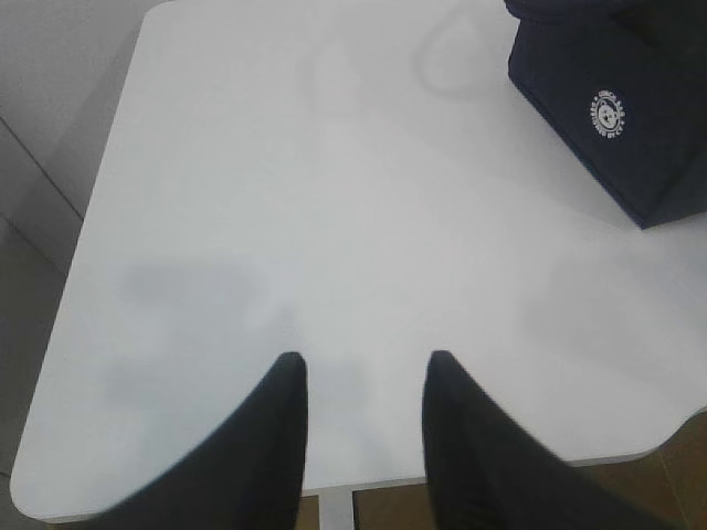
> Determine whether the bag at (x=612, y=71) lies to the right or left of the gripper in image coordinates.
Right.
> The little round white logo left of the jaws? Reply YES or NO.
NO.
